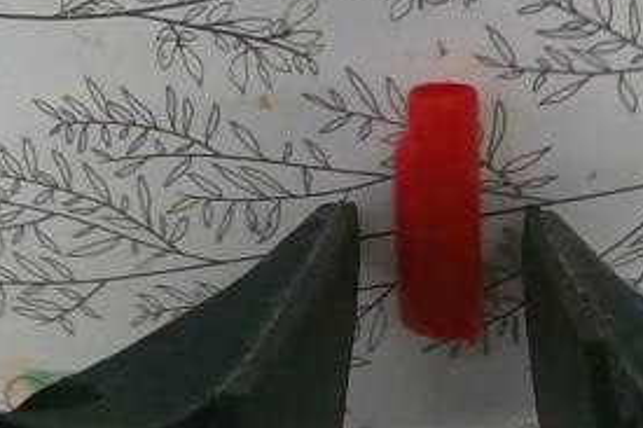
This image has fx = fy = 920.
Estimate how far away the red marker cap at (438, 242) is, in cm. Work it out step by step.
Actual size ≈ 4.2 cm
Edge pixels: (435, 82), (440, 337)
Size in the image = √((440 - 435)² + (337 - 82)²) = 255 px
Distance from the camera = focal length × actual size / size in the image = 920 × 4.2 / 255 = 15.2 cm
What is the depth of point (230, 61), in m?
0.15
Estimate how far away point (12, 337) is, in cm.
16.1
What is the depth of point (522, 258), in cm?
14.0
